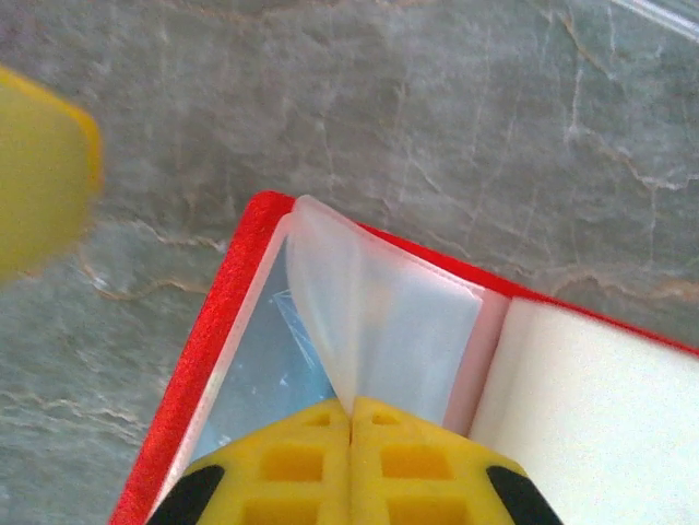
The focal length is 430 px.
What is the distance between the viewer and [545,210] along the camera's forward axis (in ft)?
0.394

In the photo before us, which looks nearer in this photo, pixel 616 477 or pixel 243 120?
pixel 616 477

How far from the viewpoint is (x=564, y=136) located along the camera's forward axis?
123mm

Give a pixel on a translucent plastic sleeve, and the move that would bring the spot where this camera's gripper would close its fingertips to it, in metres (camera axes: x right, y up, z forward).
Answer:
(371, 317), offset (0.004, 0.019, 0.023)

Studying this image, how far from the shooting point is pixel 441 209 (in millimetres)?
123

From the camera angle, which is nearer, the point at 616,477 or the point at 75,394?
the point at 616,477

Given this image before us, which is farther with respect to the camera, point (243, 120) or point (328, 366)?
point (243, 120)

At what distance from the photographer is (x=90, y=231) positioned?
0.440 ft

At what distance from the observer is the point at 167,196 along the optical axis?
0.437 feet

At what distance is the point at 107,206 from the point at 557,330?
139 mm

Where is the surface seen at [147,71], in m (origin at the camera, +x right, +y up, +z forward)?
(-0.069, 0.062, 0.141)

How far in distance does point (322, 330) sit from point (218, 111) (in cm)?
7.8

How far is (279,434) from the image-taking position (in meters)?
0.073

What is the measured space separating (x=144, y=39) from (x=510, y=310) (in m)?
0.146

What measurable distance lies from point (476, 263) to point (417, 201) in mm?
24

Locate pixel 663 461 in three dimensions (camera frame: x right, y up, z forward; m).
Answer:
(0.077, -0.050, 0.105)

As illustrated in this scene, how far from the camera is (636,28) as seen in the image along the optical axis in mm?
126

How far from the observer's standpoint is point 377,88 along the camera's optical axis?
13.1 cm
